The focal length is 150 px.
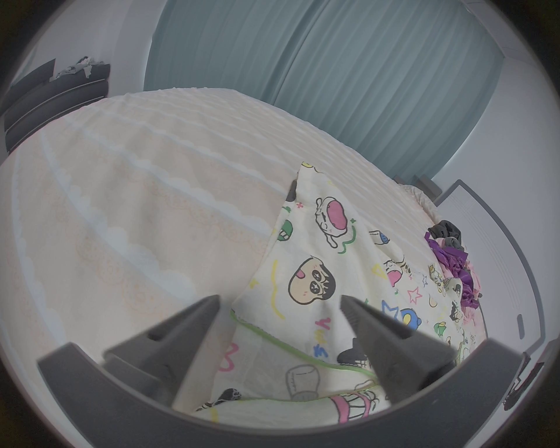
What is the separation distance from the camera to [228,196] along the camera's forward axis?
141mm

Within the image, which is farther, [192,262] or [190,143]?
[190,143]

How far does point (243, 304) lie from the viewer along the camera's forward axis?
8.4cm

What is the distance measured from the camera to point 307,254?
13.1cm

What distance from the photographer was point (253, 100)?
67.6 centimetres

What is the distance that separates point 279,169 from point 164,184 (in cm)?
15.5

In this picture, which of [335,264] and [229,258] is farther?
[335,264]

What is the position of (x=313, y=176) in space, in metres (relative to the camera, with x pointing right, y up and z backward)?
(0.042, 0.058, -0.176)

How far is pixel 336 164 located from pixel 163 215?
1.369 ft

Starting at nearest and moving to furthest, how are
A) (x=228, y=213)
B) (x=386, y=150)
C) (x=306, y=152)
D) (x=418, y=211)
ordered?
1. (x=228, y=213)
2. (x=306, y=152)
3. (x=418, y=211)
4. (x=386, y=150)

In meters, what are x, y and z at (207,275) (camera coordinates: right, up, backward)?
(-0.045, -0.033, -0.087)

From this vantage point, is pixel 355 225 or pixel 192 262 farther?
pixel 355 225

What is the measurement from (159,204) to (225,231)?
0.06m

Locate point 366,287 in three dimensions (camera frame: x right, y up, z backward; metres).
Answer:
(0.079, -0.057, -0.118)

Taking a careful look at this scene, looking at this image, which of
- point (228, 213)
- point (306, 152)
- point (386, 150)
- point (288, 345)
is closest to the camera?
point (288, 345)

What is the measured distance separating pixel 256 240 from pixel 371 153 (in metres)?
1.47

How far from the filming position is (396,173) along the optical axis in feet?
4.19

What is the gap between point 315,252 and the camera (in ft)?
0.45

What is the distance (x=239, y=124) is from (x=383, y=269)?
14.81 inches

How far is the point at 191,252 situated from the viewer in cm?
9.2

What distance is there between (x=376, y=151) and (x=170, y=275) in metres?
1.55

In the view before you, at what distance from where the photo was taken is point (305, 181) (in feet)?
0.56

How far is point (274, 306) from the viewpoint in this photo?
0.09 meters
